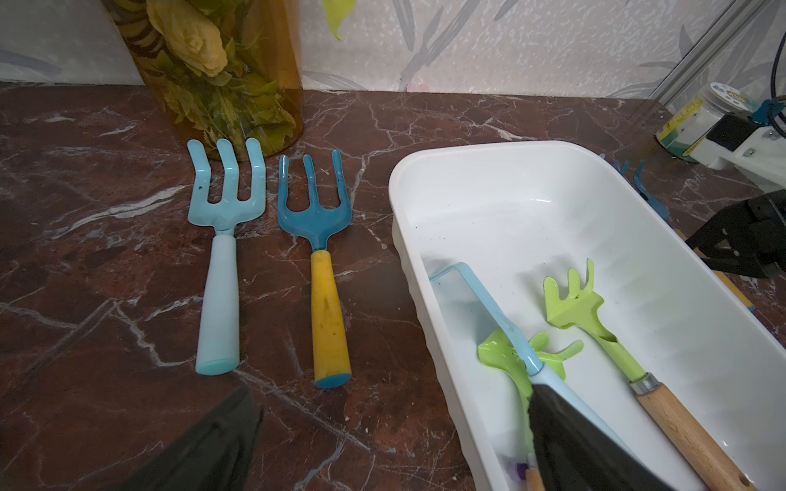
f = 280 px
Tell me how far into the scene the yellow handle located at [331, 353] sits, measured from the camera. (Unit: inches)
I'd estimate 7.6 in.

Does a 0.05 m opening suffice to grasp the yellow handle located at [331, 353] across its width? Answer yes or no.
Yes.

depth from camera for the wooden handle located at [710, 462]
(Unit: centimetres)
Roughly 19.8 cm from the viewpoint.

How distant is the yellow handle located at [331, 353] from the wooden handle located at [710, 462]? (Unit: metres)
Estimated: 0.282 m.

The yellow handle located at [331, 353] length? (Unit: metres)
0.101 m.

